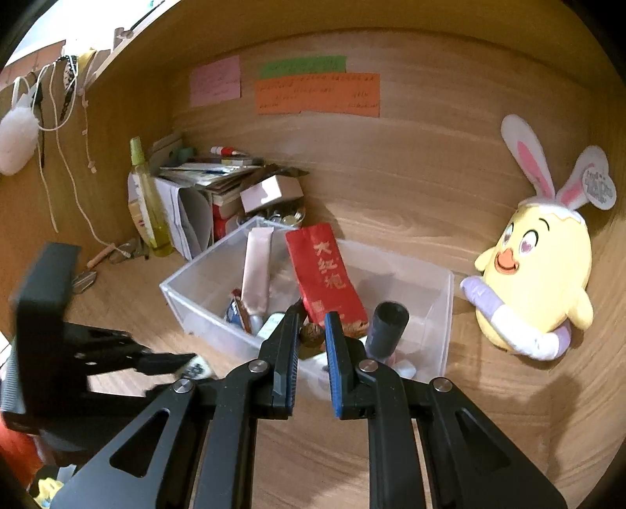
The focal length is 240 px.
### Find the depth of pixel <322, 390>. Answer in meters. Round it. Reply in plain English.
That's 0.16 meters.

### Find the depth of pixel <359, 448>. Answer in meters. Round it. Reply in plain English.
That's 0.16 meters.

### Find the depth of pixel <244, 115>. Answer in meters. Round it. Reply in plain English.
That's 0.37 meters.

